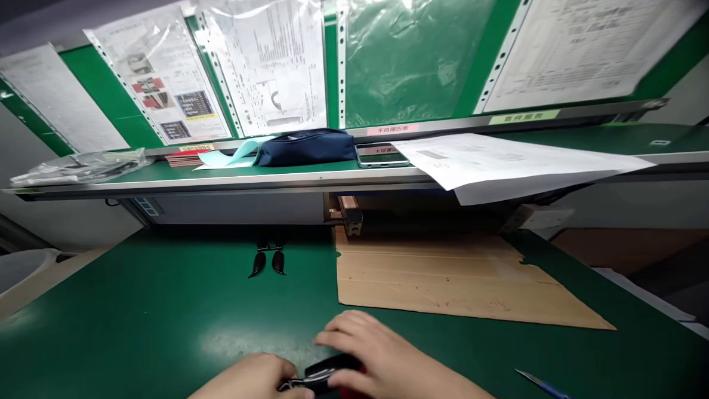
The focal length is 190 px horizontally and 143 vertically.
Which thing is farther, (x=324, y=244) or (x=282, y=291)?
(x=324, y=244)

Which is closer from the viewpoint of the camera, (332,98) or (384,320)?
(332,98)

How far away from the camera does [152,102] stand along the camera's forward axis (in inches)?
13.14

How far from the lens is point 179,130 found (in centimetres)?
39.3

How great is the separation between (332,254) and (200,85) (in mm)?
685

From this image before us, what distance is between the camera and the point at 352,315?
0.32 m

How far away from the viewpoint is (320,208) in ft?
2.40

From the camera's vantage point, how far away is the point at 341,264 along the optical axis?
0.57m

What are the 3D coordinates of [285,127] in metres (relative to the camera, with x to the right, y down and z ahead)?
(-0.166, -0.235, 0.438)

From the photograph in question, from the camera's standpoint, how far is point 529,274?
654mm

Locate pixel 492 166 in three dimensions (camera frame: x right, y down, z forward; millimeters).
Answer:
(183, -61, 345)

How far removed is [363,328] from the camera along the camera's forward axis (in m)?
0.29

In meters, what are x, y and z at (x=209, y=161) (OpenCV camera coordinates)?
(-0.357, -0.129, 0.392)

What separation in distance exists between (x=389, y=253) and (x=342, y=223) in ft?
0.73

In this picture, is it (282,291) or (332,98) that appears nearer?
(332,98)

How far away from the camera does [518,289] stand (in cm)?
59.6

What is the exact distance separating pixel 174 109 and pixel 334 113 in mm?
398

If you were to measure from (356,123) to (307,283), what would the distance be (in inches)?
21.92

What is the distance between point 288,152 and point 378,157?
269 millimetres

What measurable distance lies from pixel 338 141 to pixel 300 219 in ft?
1.64

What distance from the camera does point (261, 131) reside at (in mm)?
437
